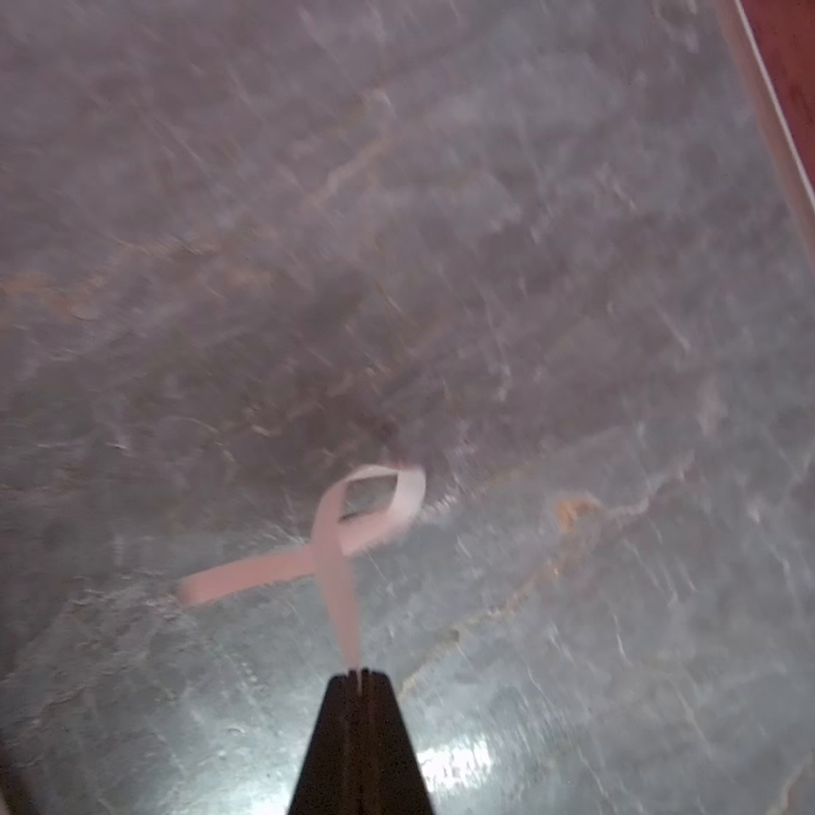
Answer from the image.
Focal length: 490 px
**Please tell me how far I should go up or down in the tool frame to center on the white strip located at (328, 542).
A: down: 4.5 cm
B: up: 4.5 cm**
A

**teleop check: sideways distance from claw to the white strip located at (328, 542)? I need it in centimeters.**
Left: 1.2 cm

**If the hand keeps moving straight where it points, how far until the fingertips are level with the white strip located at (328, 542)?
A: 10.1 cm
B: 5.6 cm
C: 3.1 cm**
A

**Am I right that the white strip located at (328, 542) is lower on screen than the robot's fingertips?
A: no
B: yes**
A

